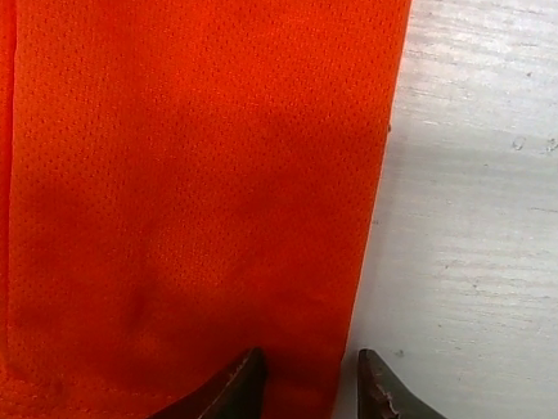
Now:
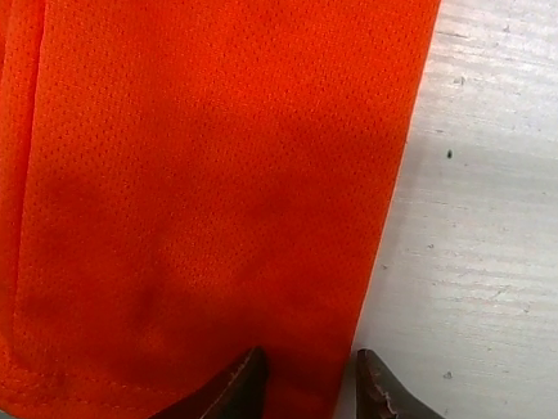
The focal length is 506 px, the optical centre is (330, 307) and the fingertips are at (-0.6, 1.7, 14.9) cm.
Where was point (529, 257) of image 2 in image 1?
[474, 231]
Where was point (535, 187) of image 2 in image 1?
[476, 159]
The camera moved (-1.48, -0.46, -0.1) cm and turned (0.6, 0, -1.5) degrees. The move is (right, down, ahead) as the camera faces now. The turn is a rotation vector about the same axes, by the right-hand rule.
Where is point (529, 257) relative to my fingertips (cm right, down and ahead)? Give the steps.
Same point in image 1: (474, 231)
Lens distortion: small
Without the rotation = (474, 231) rotated by (-0.6, 0, 1.5) degrees = (476, 240)
Disparity in x = 476 - 529 = -53 px
Pixels from centre = 476 - 330 = 146 px
Depth = (focal length · move right - pixels from centre · move ahead) / disparity = (506 · (-1.48) - 146 · (-0.1)) / (-53) = (-748.88 - (-14.6)) / (-53) = -734.28 / (-53) = 13.9 cm
Right of the camera = (x - centre x) · depth / focal length = (529 - 330) · 13.9 / 506 = 5.5 cm
Down from the camera = (y - centre y) · depth / focal length = (257 - 307) · 13.9 / 506 = -1.4 cm
From the fingertips = (right, down, depth) - fingertips = (5.5, -1.4, 13.9) - (-0.6, 1.7, 14.9) = (6.1, -3.1, -1.0) cm
Between the fingers? no
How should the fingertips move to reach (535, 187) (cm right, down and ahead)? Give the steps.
Same point in image 1: (476, 159)
Lens distortion: small
Without the rotation = (476, 159) rotated by (-0.6, 0, 1.5) degrees = (479, 169)
Disparity in x = 479 - 535 = -56 px
Pixels from centre = 479 - 330 = 149 px
Depth = (focal length · move right - pixels from centre · move ahead) / disparity = (506 · (-1.48) - 149 · (-0.1)) / (-56) = (-748.88 - (-14.9)) / (-56) = -733.98 / (-56) = 13.1 cm
Right of the camera = (x - centre x) · depth / focal length = (535 - 330) · 13.1 / 506 = 5.3 cm
Down from the camera = (y - centre y) · depth / focal length = (187 - 307) · 13.1 / 506 = -3.1 cm
From the fingertips = (right, down, depth) - fingertips = (5.3, -3.1, 13.1) - (-0.6, 1.7, 14.9) = (5.9, -4.8, -1.8) cm
Between the fingers? no
